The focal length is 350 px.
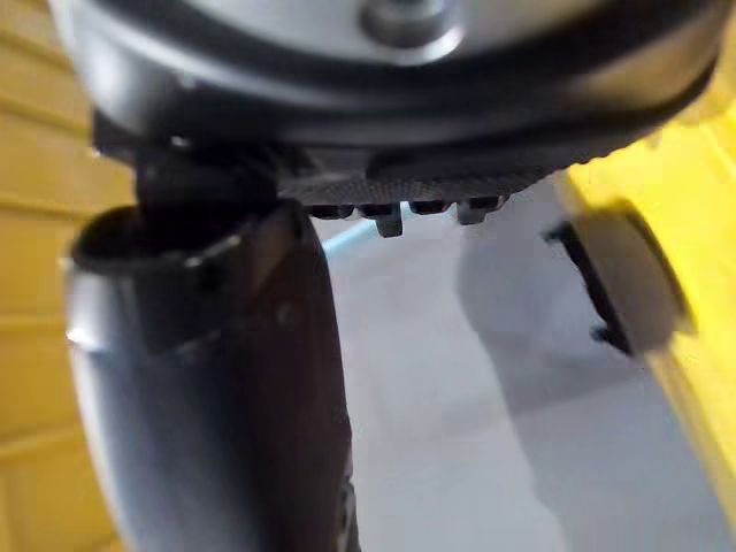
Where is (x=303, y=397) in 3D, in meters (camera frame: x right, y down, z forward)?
(-0.012, 0.019, 0.059)

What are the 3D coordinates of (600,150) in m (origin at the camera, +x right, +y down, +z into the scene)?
(0.039, -0.023, 0.060)

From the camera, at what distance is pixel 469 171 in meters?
0.067

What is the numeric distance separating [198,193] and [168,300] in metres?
0.020

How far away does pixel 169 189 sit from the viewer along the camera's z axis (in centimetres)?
5.4

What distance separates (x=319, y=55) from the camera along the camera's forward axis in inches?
1.84

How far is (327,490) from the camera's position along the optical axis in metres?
0.066

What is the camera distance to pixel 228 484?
0.159 ft

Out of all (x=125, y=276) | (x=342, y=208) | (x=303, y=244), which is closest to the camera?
(x=125, y=276)

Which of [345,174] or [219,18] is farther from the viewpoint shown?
[345,174]

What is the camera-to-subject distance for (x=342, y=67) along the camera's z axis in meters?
0.048

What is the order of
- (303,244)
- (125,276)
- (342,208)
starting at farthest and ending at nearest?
(342,208)
(303,244)
(125,276)

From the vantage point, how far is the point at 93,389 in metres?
0.045

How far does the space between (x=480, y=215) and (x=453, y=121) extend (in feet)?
0.190

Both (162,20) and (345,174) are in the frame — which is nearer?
(162,20)

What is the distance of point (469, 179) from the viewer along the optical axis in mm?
72

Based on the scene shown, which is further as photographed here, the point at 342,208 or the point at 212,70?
the point at 342,208

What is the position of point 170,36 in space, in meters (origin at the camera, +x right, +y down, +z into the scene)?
(-0.027, -0.033, 0.045)

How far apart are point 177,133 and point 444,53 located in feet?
0.135

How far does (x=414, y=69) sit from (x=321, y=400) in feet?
0.187

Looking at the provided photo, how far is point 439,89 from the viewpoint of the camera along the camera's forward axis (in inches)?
1.96

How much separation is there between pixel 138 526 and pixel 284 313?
0.034 meters

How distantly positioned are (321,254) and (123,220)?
0.033 m
